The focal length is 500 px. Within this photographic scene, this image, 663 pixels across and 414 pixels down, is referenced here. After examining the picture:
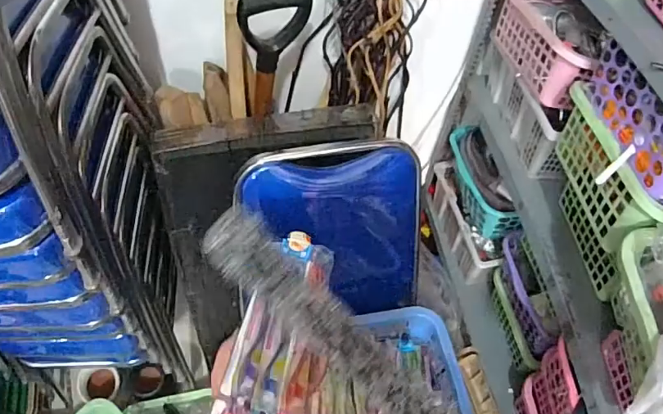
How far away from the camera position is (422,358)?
2.971ft

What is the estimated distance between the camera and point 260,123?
0.980m

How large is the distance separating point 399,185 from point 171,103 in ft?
1.507

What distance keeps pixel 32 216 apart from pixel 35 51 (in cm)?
18.8

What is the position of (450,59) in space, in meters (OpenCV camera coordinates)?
(0.288, -0.365, 1.170)

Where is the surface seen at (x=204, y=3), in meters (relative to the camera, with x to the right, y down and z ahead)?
(-0.272, -0.449, 1.007)

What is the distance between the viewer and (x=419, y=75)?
1.234 m

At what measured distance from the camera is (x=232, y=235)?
0.444m

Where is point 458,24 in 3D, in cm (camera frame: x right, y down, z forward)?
(29.0, -42.6, 108.3)

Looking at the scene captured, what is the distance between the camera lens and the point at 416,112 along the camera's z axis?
133.2 cm

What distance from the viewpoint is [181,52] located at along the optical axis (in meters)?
1.088

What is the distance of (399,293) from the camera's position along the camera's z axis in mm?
984

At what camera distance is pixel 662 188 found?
0.595 metres

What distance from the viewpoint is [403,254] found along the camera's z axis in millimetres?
929
